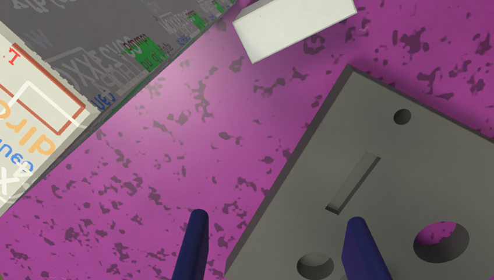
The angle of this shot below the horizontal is 65 degrees.
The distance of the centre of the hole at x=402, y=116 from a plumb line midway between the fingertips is 8.7 cm.
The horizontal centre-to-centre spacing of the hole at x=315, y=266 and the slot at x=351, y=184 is 8.4 cm.
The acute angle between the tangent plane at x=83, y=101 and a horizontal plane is 45 degrees.
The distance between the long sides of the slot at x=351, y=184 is 1.2 cm.
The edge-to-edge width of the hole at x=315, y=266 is 3.1 cm.
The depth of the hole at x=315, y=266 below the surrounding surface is 1.6 cm.
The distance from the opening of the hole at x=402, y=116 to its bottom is 1.9 cm.
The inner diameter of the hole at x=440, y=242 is 4.2 cm.
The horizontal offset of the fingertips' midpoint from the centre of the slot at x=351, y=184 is 8.7 cm.
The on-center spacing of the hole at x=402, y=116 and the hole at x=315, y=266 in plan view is 14.3 cm.
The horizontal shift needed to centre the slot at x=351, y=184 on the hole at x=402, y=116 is 6.0 cm.
